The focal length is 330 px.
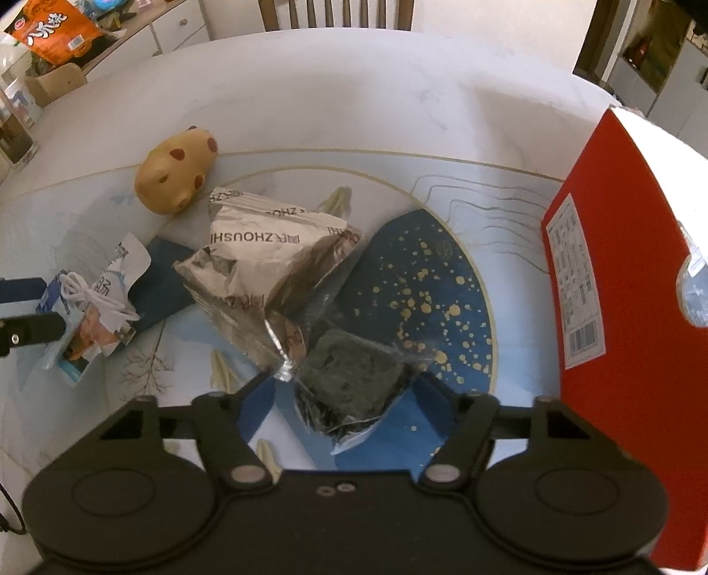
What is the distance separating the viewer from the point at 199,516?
4.2cm

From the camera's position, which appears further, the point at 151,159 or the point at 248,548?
the point at 151,159

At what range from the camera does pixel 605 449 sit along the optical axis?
0.179 ft

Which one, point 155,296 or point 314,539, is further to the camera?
point 155,296

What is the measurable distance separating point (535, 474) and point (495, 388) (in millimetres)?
112

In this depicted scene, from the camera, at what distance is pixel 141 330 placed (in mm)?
170

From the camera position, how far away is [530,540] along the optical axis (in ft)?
0.118

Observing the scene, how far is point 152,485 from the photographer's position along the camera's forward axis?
46mm

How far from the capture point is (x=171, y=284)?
7.10 inches

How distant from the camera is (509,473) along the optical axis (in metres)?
0.054

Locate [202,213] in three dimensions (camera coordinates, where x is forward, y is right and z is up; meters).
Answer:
(0.202, -0.106, 0.065)

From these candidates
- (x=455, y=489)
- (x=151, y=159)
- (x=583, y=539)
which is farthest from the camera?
(x=151, y=159)

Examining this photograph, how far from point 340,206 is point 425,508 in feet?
0.593

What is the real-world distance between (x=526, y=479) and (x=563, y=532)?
0.053 feet

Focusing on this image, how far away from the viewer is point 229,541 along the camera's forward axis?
39 mm

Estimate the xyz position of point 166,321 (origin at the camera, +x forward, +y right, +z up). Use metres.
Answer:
(0.172, -0.114, -0.009)

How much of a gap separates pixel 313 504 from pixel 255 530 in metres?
0.012
